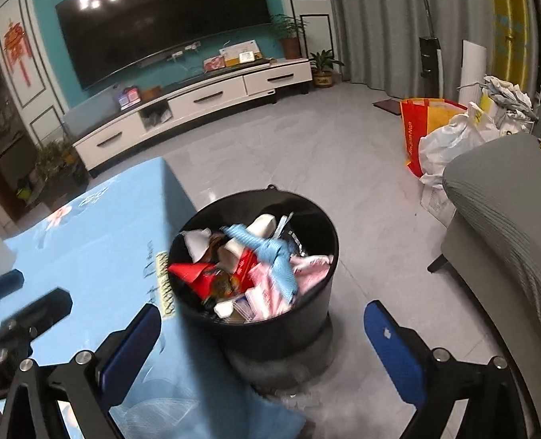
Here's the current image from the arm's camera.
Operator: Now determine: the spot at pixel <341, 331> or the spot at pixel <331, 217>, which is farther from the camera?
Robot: spot at pixel <331, 217>
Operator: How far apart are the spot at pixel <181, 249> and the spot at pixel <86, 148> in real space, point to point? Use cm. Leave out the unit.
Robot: 182.2
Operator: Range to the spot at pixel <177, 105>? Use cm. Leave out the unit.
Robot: 161.4
